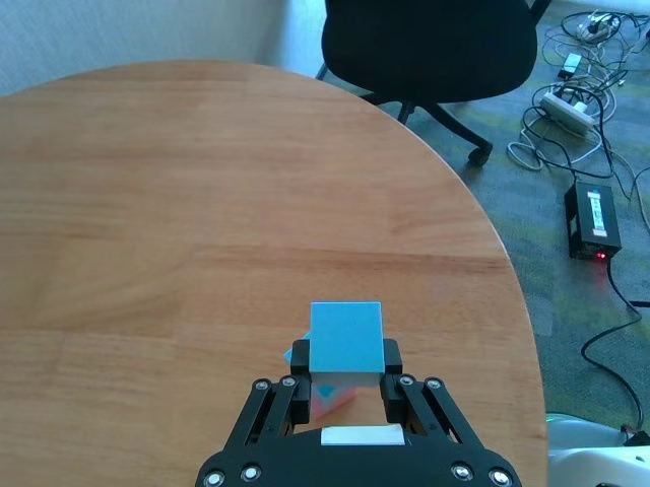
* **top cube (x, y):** (345, 340)
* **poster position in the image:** Not in this picture.
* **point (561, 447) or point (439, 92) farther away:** Point (439, 92).
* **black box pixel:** (594, 217)
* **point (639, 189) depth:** 127.0 cm.
